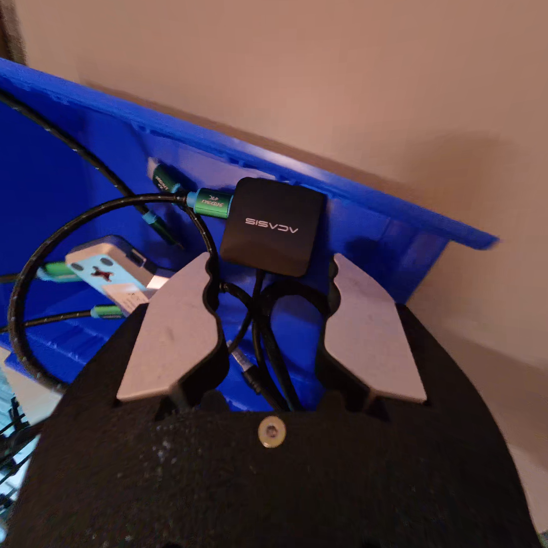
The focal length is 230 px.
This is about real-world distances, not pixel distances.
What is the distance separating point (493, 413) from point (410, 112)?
0.805 ft

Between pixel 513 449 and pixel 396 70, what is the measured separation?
313 millimetres

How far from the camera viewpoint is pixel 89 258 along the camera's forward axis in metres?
0.14

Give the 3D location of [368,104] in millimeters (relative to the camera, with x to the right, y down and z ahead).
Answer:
(57, -101, 138)

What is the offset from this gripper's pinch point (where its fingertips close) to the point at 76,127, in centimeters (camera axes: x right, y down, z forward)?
(-16.0, -10.9, 4.4)

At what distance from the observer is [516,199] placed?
0.14 metres

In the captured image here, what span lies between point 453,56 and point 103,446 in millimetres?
211

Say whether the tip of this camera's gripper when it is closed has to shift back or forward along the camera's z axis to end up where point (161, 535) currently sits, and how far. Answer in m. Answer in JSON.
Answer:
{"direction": "back", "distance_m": 0.106}

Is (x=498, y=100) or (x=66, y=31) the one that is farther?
(x=66, y=31)

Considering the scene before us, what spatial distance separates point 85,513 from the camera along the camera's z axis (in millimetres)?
39

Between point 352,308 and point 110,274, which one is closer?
point 352,308

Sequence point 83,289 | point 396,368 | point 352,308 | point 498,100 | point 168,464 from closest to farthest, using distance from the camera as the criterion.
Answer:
point 168,464 < point 396,368 < point 352,308 < point 498,100 < point 83,289

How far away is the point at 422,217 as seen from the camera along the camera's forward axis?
6.8cm

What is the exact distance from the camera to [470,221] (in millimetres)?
146

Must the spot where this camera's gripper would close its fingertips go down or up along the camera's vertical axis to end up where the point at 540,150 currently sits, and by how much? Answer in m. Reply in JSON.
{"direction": "up", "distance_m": 0.056}

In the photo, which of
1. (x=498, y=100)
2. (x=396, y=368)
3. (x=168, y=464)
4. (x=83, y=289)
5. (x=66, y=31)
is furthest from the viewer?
(x=83, y=289)

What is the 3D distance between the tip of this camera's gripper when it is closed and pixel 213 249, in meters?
0.05

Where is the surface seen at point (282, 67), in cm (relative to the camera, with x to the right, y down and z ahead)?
(0.5, -12.8, 14.2)

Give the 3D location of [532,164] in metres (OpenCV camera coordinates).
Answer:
(0.143, -0.061, 0.127)

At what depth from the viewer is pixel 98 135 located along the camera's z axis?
19.2cm

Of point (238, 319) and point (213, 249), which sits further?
point (238, 319)

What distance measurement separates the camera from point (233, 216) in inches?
6.14

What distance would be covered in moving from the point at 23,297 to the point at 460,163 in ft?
0.90

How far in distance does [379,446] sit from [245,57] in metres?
0.20

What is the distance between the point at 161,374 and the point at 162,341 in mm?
13

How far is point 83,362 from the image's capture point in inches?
7.93

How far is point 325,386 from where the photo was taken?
77 mm
